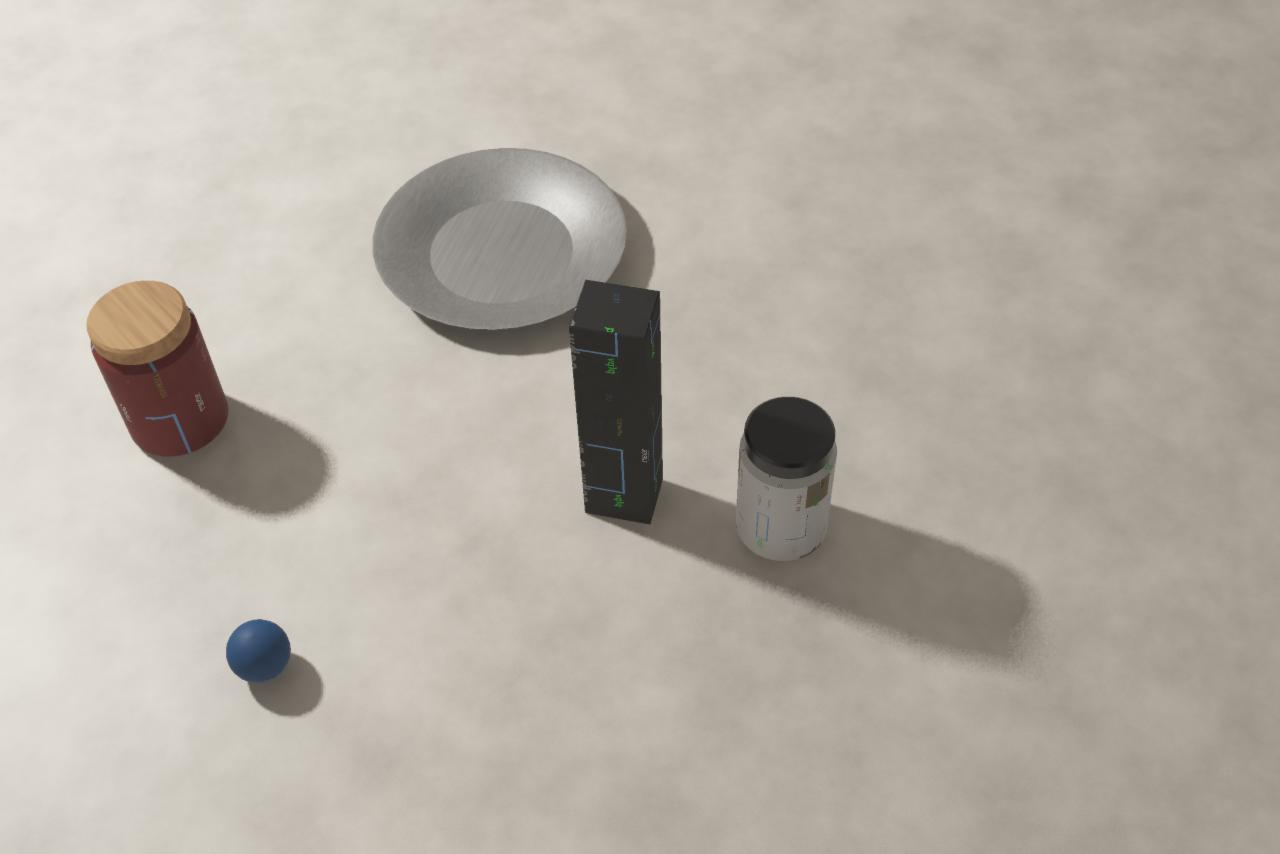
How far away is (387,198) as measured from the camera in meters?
1.220

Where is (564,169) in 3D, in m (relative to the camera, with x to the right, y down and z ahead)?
(-0.060, -0.203, 1.209)

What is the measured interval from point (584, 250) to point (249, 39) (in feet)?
1.333

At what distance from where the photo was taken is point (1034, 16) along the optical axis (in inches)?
52.91

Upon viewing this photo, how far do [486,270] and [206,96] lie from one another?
12.97 inches

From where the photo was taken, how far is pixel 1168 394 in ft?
3.548

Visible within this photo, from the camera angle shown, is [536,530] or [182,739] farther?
[536,530]

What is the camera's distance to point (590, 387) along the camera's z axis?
92.0 centimetres

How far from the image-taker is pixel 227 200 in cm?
122.3

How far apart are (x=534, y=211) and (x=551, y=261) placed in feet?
0.186

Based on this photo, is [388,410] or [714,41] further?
[714,41]

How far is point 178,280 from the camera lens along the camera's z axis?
3.838 ft

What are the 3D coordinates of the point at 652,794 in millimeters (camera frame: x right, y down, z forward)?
(7, 217, 905)

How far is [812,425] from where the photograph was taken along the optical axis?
936 mm

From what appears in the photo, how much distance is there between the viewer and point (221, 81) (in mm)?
1313

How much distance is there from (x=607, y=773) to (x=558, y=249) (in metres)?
0.434

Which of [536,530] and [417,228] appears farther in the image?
[417,228]
